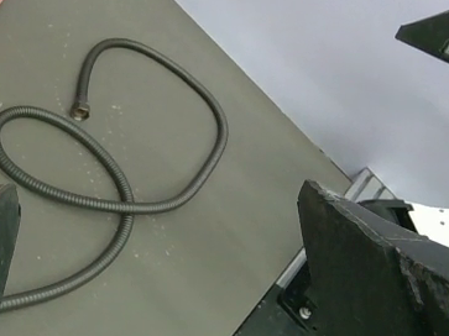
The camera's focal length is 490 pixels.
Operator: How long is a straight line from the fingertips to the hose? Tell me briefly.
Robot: roughly 16.2 inches
